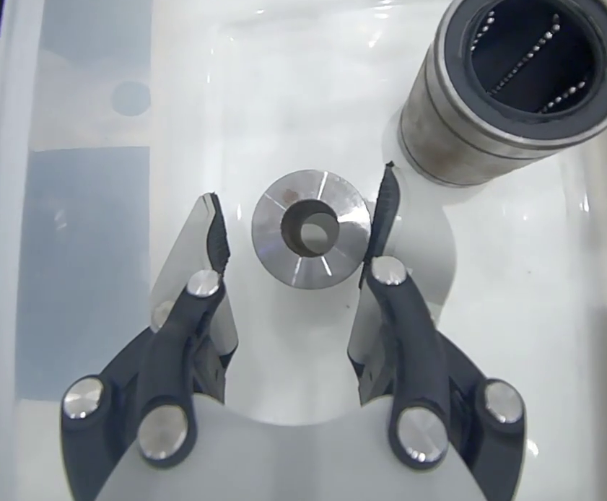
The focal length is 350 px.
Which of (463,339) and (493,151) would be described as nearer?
(493,151)

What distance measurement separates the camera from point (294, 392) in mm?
163

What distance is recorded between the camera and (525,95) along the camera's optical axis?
0.11 meters

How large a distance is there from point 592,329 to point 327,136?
0.14m

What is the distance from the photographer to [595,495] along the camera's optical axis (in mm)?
144

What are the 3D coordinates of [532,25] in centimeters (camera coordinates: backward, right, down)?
(-8.6, 6.6, -6.4)

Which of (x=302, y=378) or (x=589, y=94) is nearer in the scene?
(x=589, y=94)

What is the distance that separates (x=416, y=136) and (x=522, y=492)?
0.15 m

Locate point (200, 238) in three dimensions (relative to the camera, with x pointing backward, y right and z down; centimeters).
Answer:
(-10.3, -3.1, -0.4)

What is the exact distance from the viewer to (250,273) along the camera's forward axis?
16.4 cm

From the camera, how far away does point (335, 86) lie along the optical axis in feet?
0.51

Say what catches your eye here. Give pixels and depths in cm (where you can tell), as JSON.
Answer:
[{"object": "small silver flanged bushing", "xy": [310, 239]}, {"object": "steel linear bearing", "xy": [508, 81], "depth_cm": 10.7}, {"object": "clear plastic bin", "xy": [14, 118]}]

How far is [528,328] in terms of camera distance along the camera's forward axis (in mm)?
147

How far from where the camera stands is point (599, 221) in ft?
0.45

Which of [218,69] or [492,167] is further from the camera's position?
[218,69]

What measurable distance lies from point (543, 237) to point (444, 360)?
0.10 m

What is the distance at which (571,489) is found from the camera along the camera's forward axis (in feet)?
0.48

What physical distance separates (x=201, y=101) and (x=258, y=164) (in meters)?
0.04
